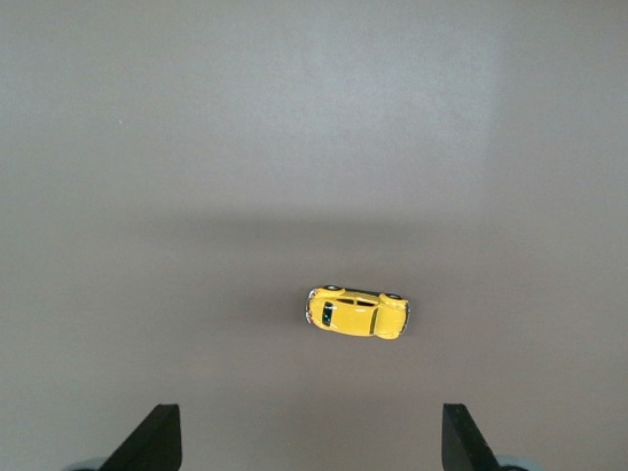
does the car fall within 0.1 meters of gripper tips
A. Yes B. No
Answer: B
